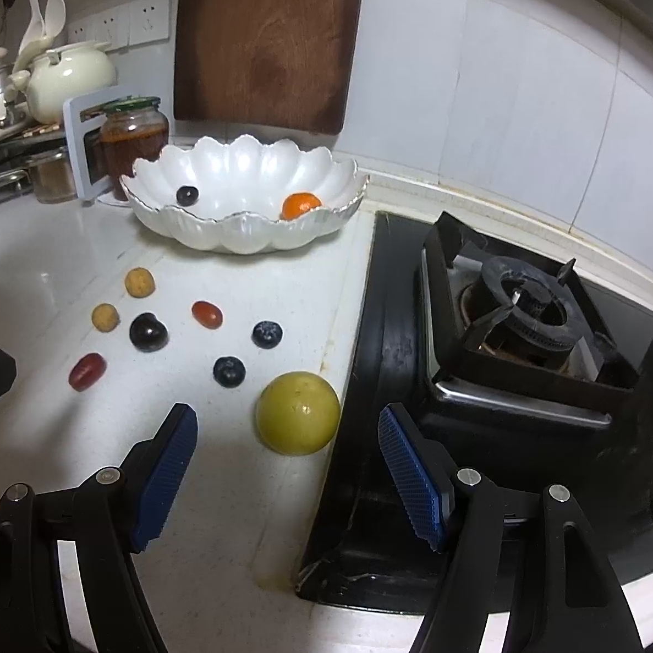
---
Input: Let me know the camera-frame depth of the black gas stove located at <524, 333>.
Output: I'd say 22.0 cm.
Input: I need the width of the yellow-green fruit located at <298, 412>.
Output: 4.8 cm wide.
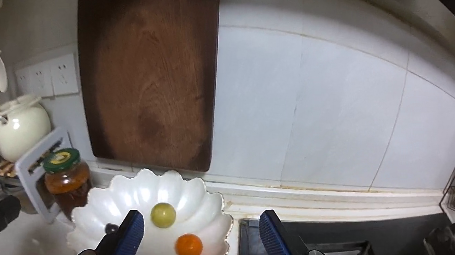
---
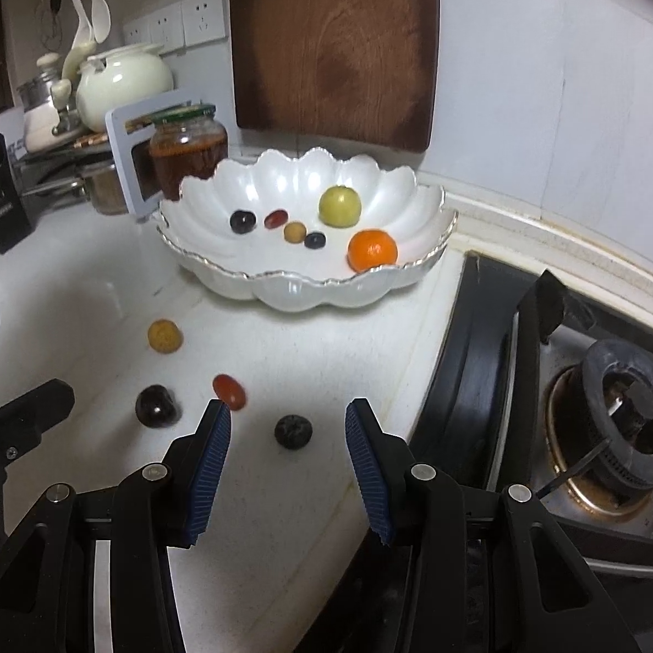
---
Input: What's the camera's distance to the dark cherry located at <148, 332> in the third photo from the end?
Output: The camera is 22.8 cm from the dark cherry located at <148, 332> in the third photo from the end.
